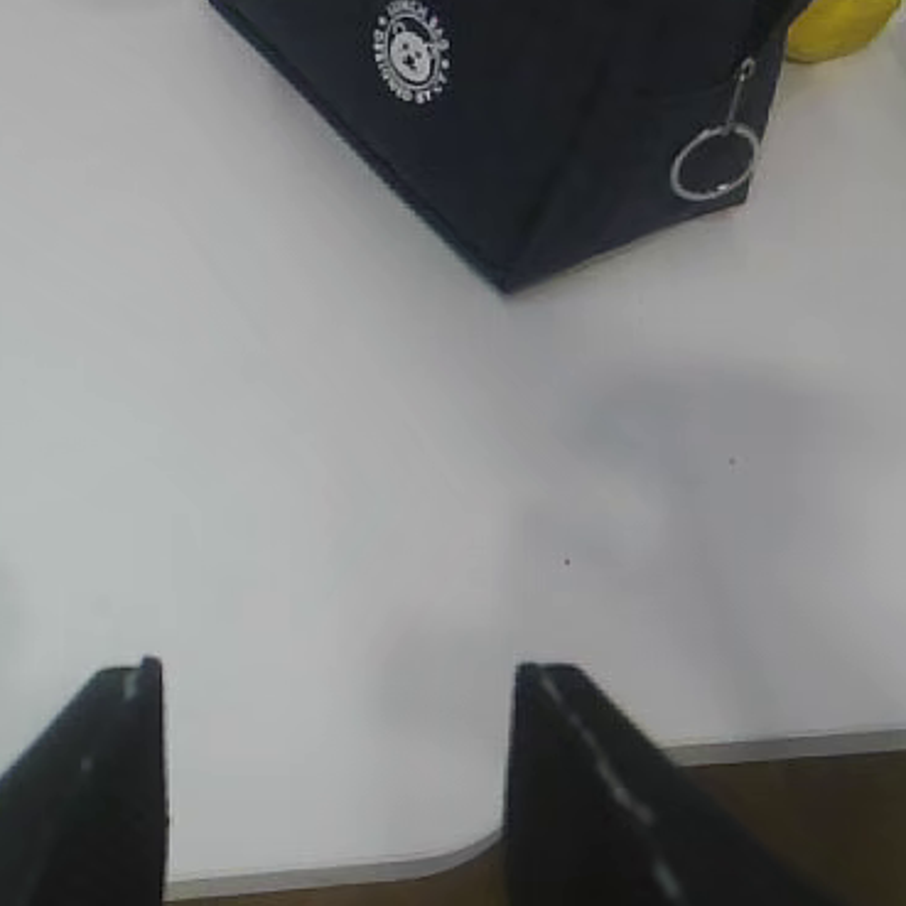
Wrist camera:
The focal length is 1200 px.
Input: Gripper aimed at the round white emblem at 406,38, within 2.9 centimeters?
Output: no
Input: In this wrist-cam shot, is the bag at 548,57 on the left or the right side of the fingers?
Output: right
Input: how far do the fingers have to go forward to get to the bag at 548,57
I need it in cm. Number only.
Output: 27.0
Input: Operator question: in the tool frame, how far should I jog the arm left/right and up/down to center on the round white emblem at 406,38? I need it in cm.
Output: 2.5 to the right, then 5.1 up
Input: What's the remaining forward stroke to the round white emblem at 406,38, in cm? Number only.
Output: 31.1
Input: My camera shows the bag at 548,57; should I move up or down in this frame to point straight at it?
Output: up
